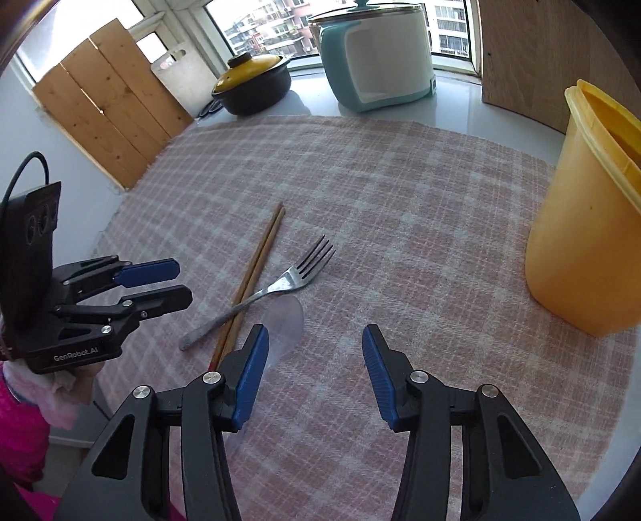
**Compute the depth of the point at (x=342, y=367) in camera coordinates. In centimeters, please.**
Maybe 16.7 cm.

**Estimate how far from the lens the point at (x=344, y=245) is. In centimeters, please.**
Roughly 21.1 cm.

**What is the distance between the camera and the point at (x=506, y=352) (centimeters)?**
Maybe 13.0 cm.

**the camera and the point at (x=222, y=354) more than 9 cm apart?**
yes

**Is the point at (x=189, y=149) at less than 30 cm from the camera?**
no

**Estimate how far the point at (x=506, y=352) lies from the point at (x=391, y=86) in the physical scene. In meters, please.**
~0.326 m

